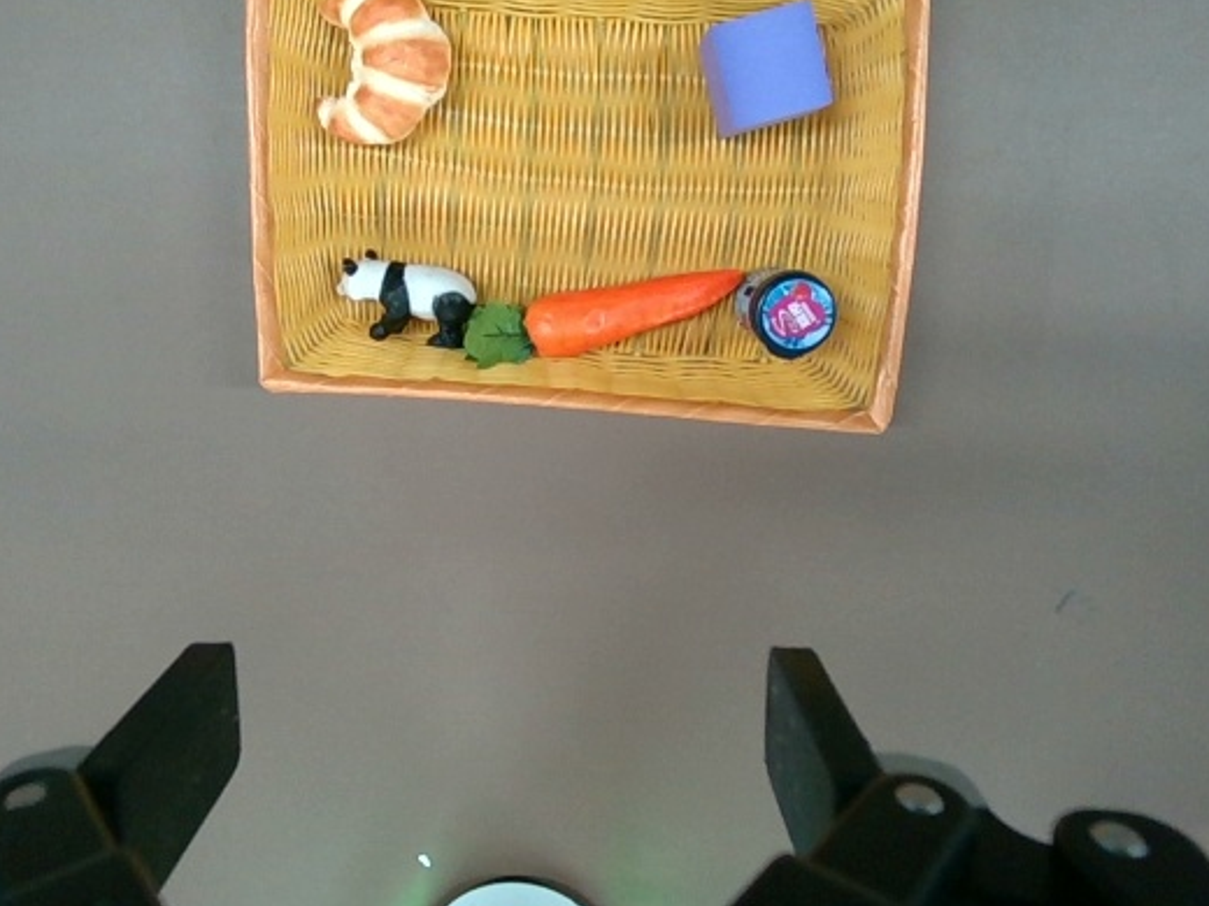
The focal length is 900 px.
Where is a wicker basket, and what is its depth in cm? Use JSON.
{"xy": [568, 166], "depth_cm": 59.6}
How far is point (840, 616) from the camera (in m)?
0.639
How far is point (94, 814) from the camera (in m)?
0.104
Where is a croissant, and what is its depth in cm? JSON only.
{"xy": [403, 54], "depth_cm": 54.1}
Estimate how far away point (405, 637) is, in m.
0.651
